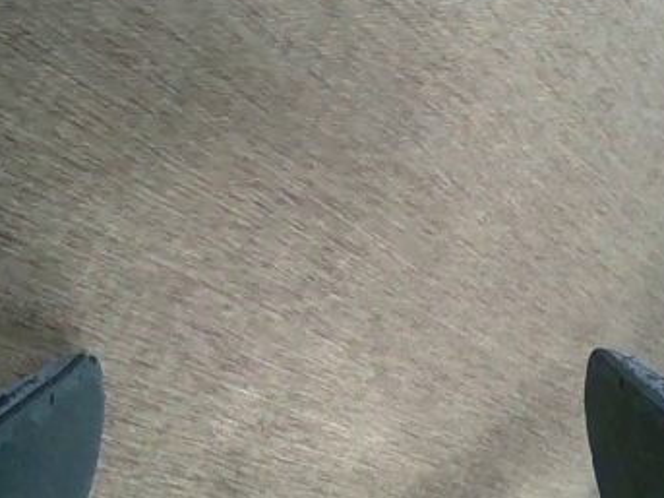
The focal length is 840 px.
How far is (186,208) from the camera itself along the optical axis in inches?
6.12

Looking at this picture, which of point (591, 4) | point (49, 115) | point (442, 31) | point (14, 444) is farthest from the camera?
point (591, 4)

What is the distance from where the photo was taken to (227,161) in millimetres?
158

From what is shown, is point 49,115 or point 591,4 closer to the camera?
point 49,115

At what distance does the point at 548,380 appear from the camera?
25.5 cm

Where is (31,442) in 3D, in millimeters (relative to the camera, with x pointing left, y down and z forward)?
(41, 27, 115)

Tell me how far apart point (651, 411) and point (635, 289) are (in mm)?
165

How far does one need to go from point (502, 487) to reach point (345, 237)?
12.0cm

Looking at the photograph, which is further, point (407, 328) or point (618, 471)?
point (407, 328)

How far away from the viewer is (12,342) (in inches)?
5.66

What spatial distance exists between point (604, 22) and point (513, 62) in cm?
3.4

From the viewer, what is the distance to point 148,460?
6.71 inches

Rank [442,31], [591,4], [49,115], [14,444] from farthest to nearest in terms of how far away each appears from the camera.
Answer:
[591,4]
[442,31]
[49,115]
[14,444]

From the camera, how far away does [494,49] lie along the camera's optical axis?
0.191 meters

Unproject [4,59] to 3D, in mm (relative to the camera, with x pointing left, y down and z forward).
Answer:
(49, -29, 127)

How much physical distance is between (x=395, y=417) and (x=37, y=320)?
10.2 centimetres

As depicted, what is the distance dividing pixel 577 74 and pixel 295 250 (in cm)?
9.1

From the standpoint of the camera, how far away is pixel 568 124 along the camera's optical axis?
21.7 cm

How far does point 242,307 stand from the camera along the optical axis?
6.77 inches

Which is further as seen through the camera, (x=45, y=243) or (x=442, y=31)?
(x=442, y=31)

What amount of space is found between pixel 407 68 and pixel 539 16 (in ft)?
0.135

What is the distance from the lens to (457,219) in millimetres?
203

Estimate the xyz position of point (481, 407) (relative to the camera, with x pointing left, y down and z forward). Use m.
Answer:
(-0.043, 0.045, 0.238)
